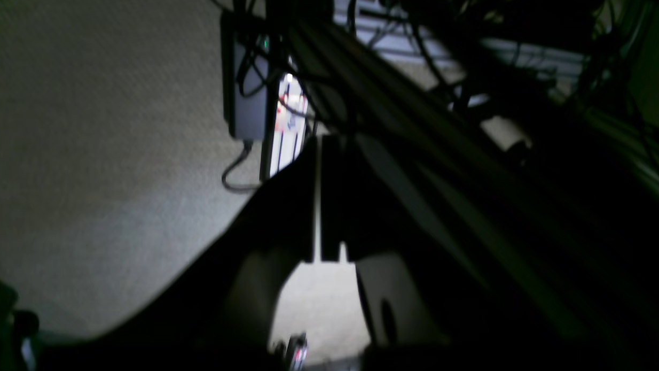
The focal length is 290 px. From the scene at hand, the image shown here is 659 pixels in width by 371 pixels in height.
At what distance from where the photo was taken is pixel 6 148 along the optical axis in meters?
0.630

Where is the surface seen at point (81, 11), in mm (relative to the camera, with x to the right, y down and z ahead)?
(-466, -327, 539)

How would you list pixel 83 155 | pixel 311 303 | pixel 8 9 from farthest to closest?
pixel 311 303
pixel 83 155
pixel 8 9

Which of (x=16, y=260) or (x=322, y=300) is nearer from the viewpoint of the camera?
(x=16, y=260)

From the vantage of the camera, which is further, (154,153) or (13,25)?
(154,153)

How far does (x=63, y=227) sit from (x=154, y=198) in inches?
9.58

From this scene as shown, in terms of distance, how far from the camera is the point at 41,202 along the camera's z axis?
0.714m

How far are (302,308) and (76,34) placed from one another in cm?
105.1

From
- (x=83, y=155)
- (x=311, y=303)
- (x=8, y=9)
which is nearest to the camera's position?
(x=8, y=9)

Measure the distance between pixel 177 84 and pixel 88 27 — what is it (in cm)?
17.5

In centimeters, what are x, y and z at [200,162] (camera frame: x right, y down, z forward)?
(-33.6, -5.9, 76.1)

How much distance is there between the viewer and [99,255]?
83.8 centimetres

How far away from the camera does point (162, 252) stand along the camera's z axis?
0.886m

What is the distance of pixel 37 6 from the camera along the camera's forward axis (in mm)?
519

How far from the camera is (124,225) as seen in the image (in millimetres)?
806

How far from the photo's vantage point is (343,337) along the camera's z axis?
1346 millimetres

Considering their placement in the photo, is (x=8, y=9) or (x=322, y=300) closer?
(x=8, y=9)

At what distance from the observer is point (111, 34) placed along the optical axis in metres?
0.569

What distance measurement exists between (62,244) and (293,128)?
741 mm

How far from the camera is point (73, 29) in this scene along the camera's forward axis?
1.804 feet

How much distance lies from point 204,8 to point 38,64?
0.345 m

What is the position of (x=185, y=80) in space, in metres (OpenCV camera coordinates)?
(-0.320, -0.234, 0.646)

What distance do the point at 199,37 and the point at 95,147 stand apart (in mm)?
359
